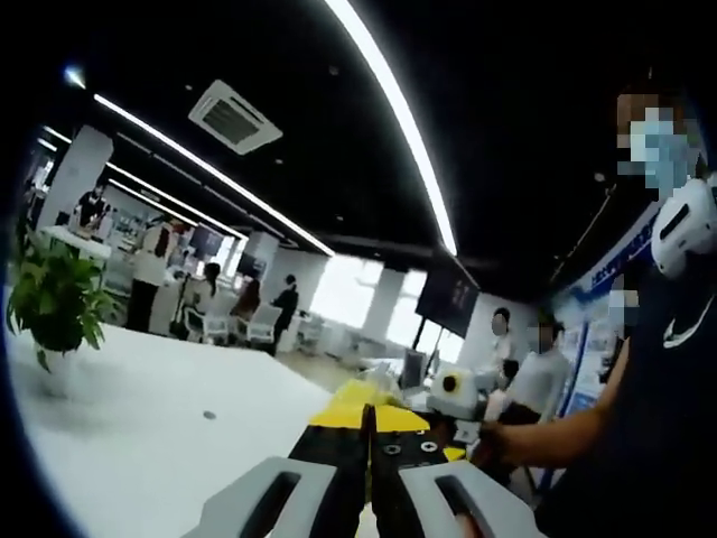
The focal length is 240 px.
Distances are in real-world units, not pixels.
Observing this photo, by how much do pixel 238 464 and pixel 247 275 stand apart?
343.8 centimetres

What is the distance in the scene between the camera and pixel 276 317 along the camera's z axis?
3.059m

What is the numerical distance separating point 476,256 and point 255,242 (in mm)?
5076

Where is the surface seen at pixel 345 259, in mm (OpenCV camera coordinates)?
(-593, -742, 5605)

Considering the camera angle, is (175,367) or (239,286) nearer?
(175,367)

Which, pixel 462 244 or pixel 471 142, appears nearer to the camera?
pixel 471 142

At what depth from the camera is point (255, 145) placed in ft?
6.344

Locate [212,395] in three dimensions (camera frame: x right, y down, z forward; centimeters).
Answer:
(-50.9, 33.5, 58.4)

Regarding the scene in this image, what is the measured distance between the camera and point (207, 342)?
2.122 meters

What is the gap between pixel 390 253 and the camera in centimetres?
474.4

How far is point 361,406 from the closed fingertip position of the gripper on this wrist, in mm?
23

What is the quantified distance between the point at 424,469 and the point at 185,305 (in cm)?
313.1

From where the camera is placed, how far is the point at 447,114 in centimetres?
137.6

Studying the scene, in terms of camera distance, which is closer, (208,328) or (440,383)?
(440,383)

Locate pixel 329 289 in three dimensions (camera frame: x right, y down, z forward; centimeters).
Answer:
(-94.0, -2.1, 545.1)

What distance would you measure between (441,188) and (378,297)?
3210mm

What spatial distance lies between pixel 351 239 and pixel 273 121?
3.181 m

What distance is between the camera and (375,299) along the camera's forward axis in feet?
16.461

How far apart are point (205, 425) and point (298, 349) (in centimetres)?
416.9

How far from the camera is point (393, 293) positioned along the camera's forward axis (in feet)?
16.195

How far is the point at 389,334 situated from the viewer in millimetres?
4685

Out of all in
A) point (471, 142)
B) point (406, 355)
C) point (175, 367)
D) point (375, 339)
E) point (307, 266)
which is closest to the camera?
point (175, 367)

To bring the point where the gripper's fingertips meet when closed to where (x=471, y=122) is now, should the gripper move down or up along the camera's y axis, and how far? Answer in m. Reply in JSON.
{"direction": "up", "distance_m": 1.341}

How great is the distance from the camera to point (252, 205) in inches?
179.83

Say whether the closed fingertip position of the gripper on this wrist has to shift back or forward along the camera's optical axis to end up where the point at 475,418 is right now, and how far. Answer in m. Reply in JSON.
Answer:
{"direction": "forward", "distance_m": 0.116}

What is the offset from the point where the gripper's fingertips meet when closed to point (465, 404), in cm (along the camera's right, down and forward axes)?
(11.7, 8.6, 12.3)

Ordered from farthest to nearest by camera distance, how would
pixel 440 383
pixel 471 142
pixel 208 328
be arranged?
pixel 208 328, pixel 471 142, pixel 440 383
